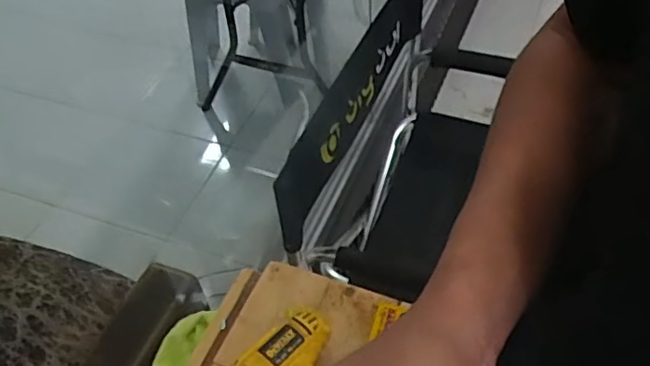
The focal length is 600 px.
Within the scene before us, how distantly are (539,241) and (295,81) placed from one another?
57.97 inches

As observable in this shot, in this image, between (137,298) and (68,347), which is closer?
(137,298)

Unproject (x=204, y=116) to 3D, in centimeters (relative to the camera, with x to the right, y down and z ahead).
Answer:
(-44.3, -24.2, 221.7)

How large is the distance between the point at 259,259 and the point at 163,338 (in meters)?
0.59

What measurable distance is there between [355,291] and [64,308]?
0.76 meters

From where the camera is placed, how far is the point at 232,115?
201.7 centimetres

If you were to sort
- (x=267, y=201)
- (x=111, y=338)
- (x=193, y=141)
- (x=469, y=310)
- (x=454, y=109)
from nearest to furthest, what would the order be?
(x=469, y=310) → (x=111, y=338) → (x=267, y=201) → (x=454, y=109) → (x=193, y=141)

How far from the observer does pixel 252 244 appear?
1.57 metres

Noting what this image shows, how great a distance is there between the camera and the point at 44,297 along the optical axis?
1242mm

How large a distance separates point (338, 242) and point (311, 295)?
60.6cm

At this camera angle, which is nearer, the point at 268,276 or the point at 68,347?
the point at 268,276

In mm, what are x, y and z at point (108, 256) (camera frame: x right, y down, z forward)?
(-624, 213, 1737)

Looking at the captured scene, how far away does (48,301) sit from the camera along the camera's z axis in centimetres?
123.6

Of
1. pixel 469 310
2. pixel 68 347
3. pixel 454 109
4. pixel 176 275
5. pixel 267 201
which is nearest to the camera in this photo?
pixel 469 310

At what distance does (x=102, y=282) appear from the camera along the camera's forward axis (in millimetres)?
1255

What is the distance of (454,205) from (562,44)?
1.05 meters

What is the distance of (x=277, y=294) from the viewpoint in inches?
28.58

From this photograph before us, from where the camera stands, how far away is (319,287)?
2.392 ft

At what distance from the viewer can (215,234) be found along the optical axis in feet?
5.55

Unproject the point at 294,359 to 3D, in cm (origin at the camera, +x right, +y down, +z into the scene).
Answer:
(-3.2, 18.5, 62.5)

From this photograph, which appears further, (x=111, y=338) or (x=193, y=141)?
(x=193, y=141)

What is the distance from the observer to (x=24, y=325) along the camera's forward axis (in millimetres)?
1201
